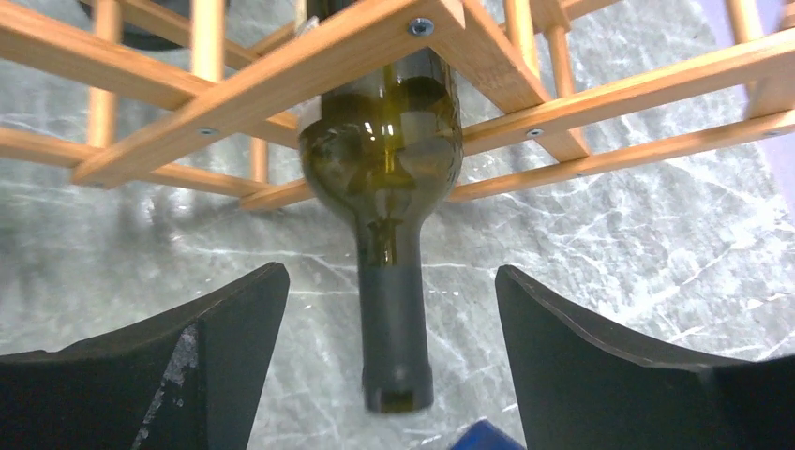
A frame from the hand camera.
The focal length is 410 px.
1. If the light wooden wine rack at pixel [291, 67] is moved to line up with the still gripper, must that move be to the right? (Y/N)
Y.
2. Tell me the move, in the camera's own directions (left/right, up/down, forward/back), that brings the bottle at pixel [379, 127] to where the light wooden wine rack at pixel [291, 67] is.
2.6 centimeters to the left, 1.1 centimeters up, 3.4 centimeters back.
